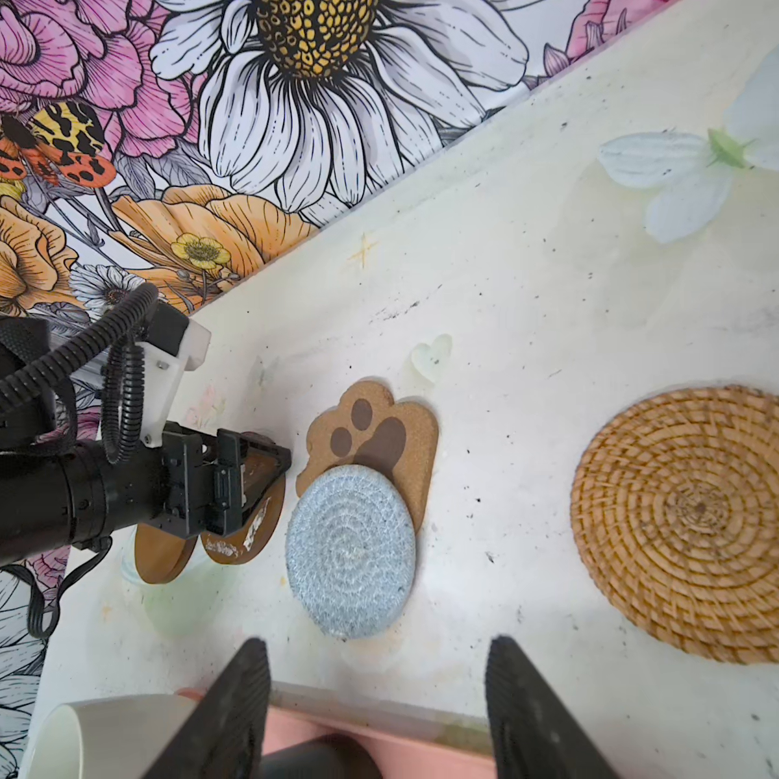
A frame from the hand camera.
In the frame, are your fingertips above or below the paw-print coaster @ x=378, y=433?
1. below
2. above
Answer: 1
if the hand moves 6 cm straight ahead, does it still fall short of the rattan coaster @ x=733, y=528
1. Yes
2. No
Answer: 1
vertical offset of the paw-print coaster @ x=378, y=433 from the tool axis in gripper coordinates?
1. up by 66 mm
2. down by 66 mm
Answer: 2
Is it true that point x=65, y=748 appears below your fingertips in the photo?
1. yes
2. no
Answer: 1
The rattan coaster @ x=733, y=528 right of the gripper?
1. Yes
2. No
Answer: 1
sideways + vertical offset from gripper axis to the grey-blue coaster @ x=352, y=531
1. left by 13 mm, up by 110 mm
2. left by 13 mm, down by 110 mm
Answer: 2
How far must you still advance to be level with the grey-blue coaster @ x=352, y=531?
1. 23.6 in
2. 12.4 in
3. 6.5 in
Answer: 3
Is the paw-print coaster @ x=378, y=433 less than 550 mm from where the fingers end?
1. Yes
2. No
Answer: 1
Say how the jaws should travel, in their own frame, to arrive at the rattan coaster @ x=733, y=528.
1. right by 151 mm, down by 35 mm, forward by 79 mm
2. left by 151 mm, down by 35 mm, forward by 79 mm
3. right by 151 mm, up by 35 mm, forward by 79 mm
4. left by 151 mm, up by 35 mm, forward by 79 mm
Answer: 1
